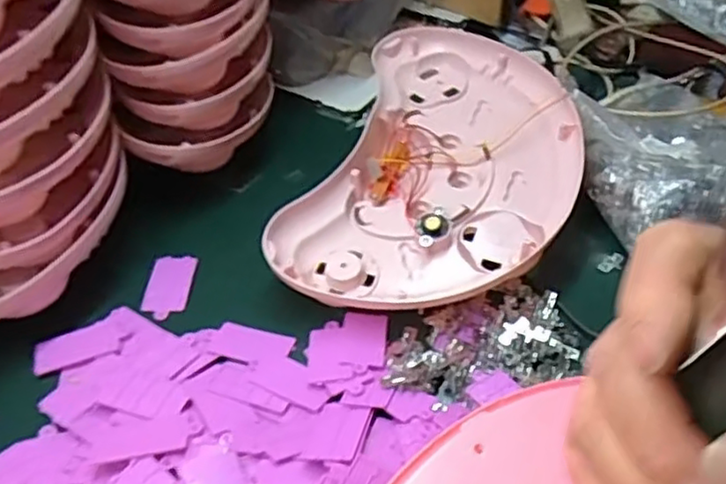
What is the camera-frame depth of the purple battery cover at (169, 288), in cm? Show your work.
Edge pixels: (177, 256), (159, 321)
True size parallel to the image plane ~ 5.5 cm
Size in the image = sqrt((177 - 159)**2 + (321 - 256)**2) = 67 px
Focal length ~ 680 px
Distance from the camera = focal length * true size / size in the image = 680 * 5.5 / 67 = 55.8 cm
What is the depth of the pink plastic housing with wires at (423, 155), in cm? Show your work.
Edge pixels: (514, 49), (353, 309)
True size parallel to the image plane ~ 26.7 cm
Size in the image = sqrt((514 - 353)**2 + (309 - 49)**2) = 306 px
Distance from the camera = focal length * true size / size in the image = 680 * 26.7 / 306 = 59.3 cm
